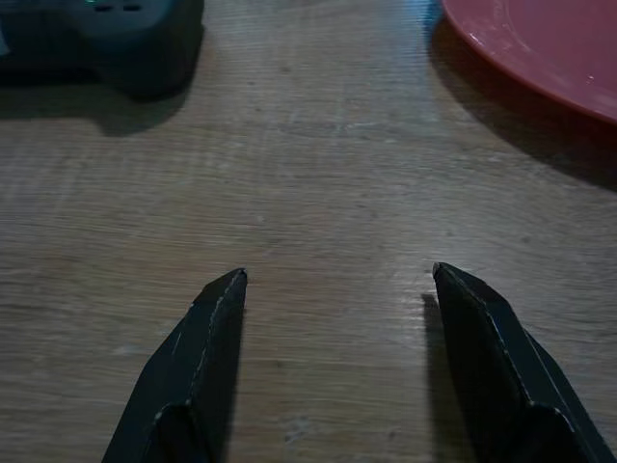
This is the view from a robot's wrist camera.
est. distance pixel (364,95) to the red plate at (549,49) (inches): 3.3
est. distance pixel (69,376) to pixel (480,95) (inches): 7.3
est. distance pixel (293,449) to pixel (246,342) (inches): 1.2
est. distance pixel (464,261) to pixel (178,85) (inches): 5.9
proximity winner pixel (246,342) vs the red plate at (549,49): pixel (246,342)
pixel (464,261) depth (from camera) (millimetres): 126
